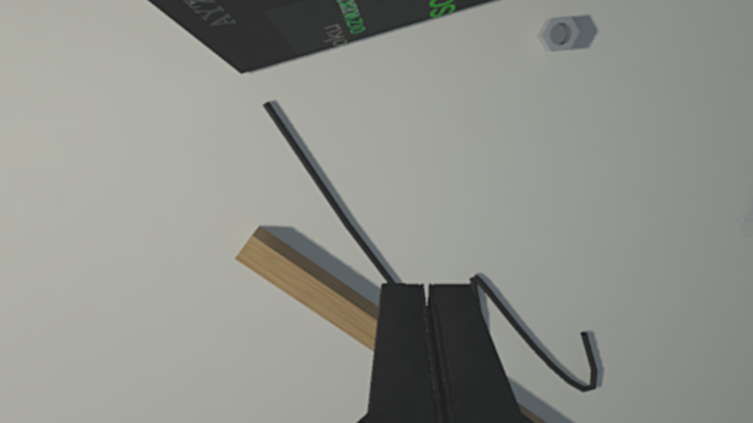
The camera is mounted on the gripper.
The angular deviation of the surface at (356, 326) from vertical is 90 degrees.
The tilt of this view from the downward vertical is 20 degrees.
